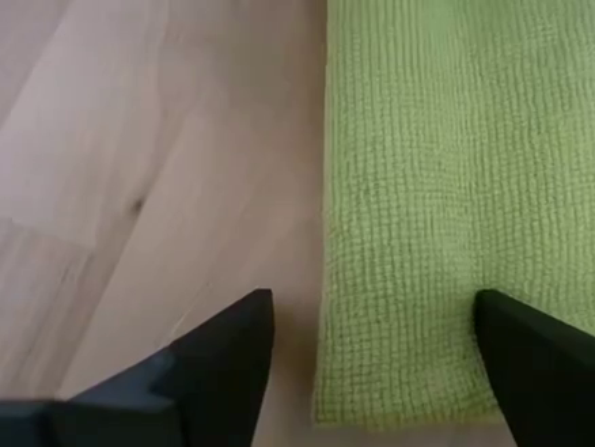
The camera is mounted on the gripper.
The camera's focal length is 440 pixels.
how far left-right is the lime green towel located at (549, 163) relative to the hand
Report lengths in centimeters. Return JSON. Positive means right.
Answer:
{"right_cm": 4.4}
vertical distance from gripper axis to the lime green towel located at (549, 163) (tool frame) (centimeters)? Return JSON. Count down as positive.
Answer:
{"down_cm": -3.6}
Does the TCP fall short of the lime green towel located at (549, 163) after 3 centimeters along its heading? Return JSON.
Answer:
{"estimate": false}
